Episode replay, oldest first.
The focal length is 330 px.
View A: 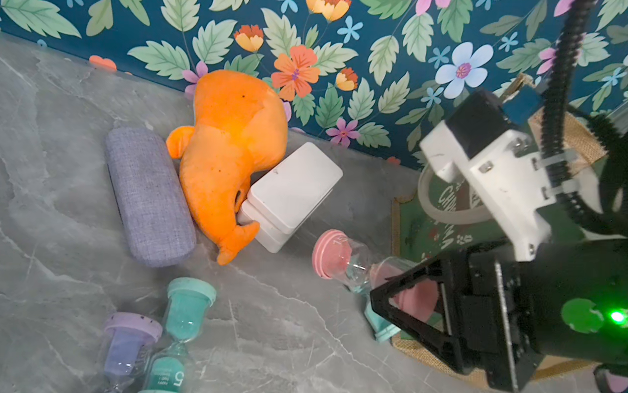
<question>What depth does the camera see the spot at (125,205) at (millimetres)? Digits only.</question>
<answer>312</answer>
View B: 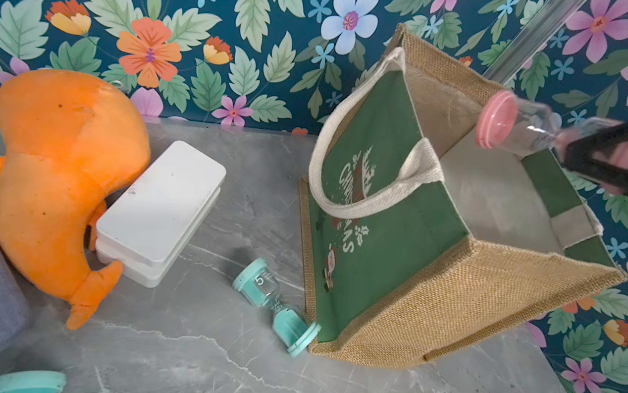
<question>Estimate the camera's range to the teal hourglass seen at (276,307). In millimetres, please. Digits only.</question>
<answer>357</answer>
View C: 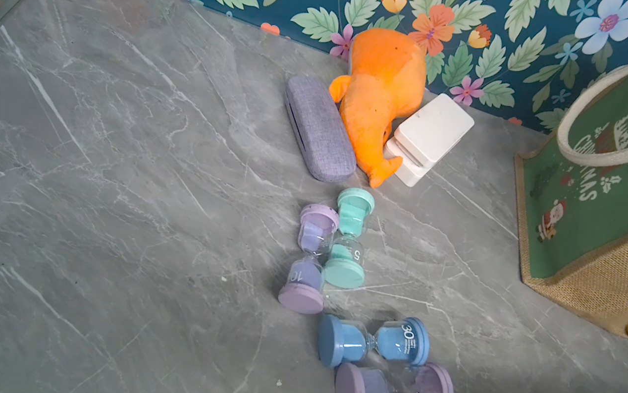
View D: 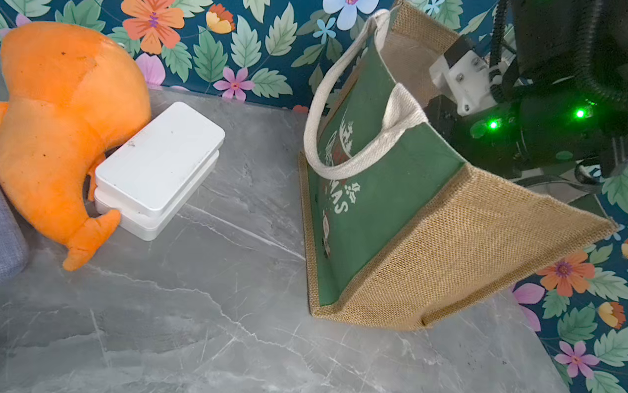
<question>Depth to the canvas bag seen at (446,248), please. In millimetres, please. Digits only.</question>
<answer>291</answer>
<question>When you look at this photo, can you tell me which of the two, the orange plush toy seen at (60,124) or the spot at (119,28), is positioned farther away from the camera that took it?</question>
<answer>spot at (119,28)</answer>
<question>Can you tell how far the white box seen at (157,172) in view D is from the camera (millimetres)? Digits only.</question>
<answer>327</answer>
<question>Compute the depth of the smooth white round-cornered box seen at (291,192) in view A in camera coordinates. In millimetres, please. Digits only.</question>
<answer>392</answer>
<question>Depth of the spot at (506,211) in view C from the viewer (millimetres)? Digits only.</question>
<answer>509</answer>
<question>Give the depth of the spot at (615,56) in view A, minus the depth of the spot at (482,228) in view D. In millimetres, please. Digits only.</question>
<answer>270</answer>
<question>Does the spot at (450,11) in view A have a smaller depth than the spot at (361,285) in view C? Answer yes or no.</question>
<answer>no</answer>
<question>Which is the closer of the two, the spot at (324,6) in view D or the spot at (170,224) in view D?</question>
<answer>spot at (170,224) in view D</answer>
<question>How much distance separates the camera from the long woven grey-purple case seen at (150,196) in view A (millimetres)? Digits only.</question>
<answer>322</answer>
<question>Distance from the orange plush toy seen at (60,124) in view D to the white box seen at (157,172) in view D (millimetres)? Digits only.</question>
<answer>83</answer>
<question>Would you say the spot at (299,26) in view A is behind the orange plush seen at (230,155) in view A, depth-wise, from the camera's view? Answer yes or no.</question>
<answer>yes</answer>
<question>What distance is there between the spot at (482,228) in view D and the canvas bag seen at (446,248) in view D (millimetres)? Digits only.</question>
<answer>33</answer>
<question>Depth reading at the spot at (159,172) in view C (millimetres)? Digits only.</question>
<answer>357</answer>
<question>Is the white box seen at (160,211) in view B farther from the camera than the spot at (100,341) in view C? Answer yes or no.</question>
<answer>yes</answer>
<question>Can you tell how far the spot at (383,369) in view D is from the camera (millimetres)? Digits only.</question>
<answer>379</answer>
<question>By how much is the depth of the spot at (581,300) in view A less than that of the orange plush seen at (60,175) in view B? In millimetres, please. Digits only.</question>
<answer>140</answer>
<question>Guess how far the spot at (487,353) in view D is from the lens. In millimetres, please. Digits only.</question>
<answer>476</answer>
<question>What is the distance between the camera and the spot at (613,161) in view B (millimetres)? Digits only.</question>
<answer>192</answer>
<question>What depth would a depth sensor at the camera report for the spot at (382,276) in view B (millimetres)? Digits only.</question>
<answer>290</answer>
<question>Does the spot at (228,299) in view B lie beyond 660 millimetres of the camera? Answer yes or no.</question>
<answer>no</answer>
